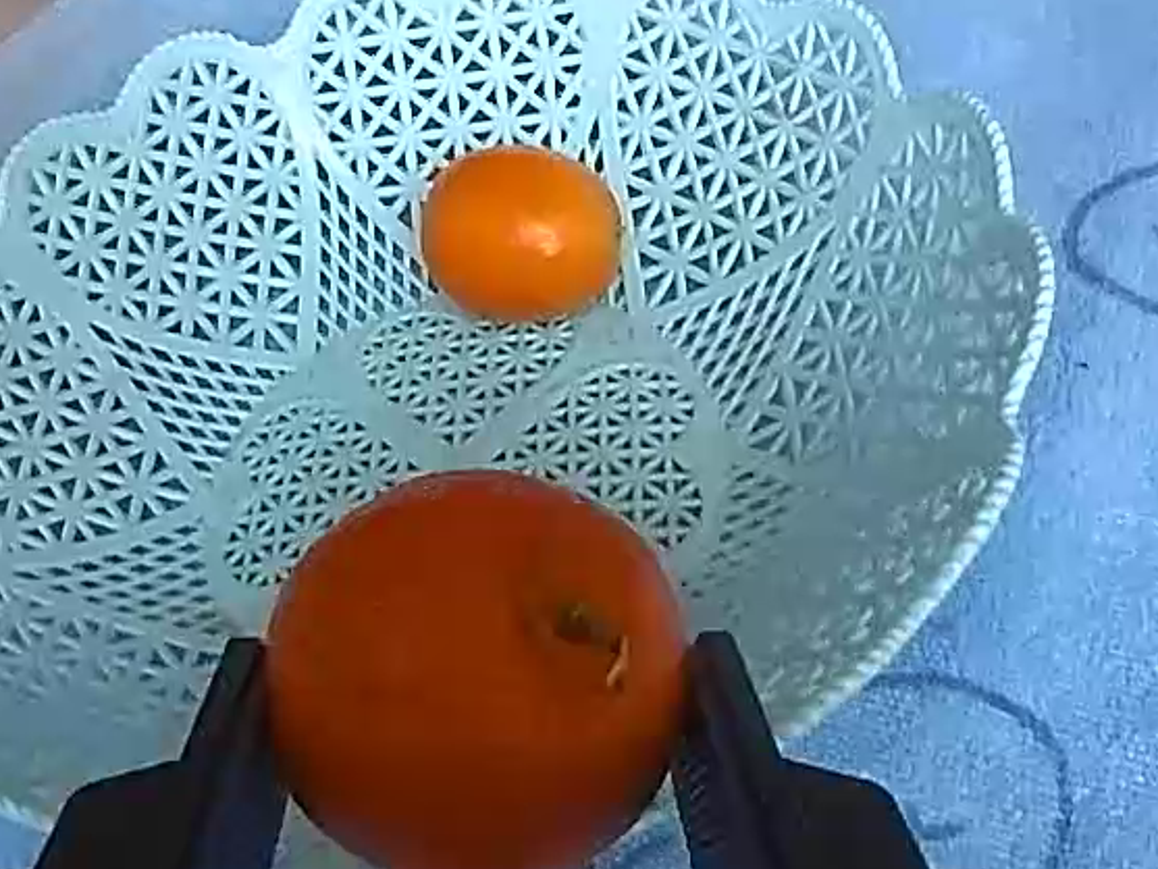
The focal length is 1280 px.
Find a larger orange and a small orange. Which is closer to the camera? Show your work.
Larger orange: at (472, 676), depth ~ 10.7 cm
Small orange: at (518, 225), depth ~ 25.4 cm
Depths: 10.7 < 25.4
Answer: larger orange
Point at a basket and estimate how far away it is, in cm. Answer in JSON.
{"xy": [196, 348], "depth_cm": 28.0}
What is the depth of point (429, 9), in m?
0.289
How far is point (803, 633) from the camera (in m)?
0.176
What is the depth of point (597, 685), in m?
0.109
